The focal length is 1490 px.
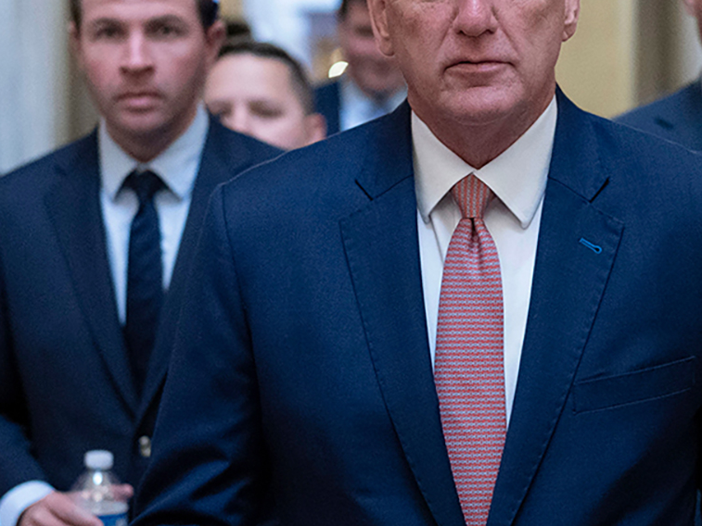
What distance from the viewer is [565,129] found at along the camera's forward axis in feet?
7.10

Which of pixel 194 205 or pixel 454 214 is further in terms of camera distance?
pixel 194 205

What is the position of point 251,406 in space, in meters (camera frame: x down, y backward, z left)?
(0.20, -2.11, 0.14)

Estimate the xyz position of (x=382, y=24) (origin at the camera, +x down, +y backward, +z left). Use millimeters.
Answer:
(-368, -2284, -48)

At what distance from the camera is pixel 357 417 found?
201 centimetres

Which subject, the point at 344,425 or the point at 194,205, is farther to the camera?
the point at 194,205

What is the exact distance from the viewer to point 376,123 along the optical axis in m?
2.25

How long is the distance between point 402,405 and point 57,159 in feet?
5.21

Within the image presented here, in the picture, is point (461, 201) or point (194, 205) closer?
point (461, 201)

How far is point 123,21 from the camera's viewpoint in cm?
346

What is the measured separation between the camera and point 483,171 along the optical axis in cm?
211

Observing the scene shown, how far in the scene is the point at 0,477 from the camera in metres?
3.02

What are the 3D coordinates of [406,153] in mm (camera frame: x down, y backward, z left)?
(-161, -2174, -81)

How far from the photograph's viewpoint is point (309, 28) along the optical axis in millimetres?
11940

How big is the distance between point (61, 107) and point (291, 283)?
479 centimetres

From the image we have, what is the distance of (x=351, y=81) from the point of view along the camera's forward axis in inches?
216

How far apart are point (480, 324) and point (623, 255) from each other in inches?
8.7

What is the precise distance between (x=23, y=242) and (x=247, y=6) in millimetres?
8915

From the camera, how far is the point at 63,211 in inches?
127

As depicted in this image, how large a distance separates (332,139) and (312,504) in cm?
55

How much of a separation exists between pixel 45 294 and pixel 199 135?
55cm
